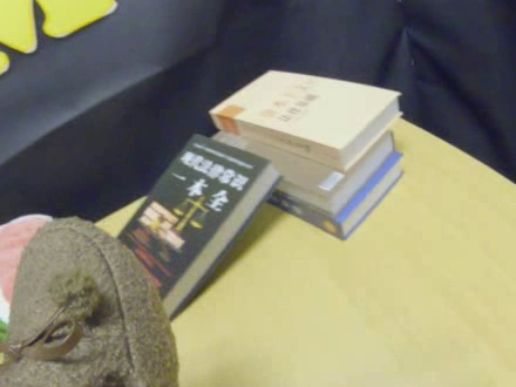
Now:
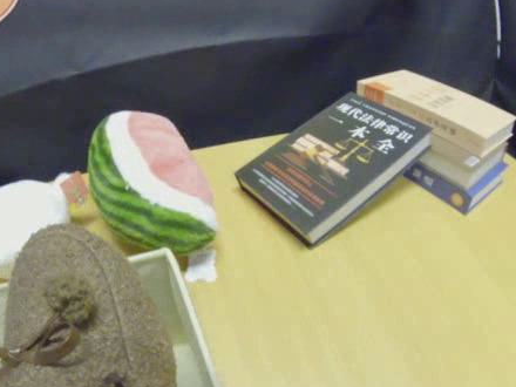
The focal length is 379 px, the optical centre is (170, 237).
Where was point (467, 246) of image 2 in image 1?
[340, 287]
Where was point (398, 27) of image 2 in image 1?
[267, 14]
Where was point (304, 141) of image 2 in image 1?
[150, 211]
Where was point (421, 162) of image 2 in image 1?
[282, 193]
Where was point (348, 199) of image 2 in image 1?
[184, 274]
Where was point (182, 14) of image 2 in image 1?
[28, 100]
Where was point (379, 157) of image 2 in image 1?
[212, 217]
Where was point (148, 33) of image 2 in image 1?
[1, 134]
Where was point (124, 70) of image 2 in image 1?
[2, 173]
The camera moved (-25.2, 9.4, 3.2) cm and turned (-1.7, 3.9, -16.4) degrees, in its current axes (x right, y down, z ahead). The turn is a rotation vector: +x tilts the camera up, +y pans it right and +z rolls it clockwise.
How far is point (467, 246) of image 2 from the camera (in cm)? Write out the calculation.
Same point in image 1: (340, 287)
Lens distortion: too large to triangulate
Depth: about 39.9 cm
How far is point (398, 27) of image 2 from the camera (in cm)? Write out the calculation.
Same point in image 1: (267, 14)
Lens distortion: too large to triangulate
Depth: about 63.5 cm
